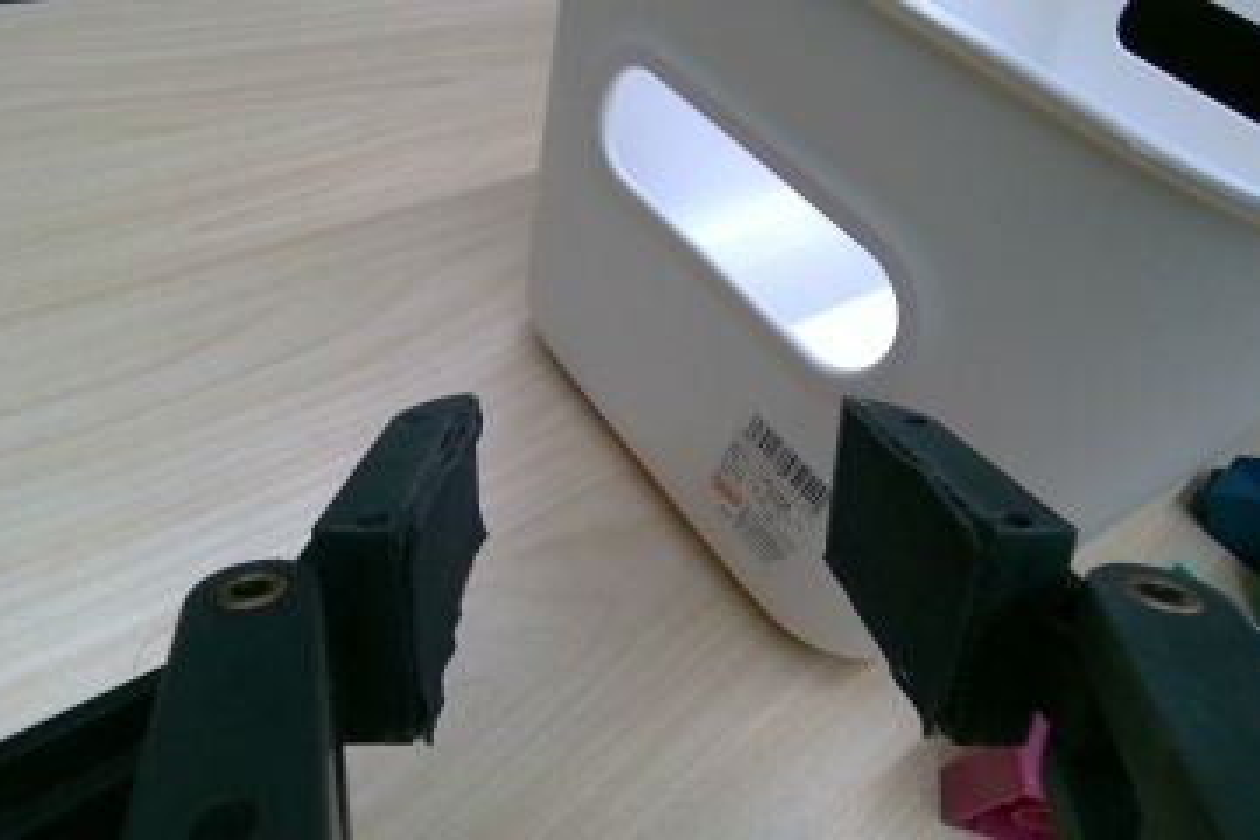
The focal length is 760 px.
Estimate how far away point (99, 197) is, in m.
0.261
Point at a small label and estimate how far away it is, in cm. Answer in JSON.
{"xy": [771, 491], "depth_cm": 17.1}
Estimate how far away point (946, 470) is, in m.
0.081
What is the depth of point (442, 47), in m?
0.372
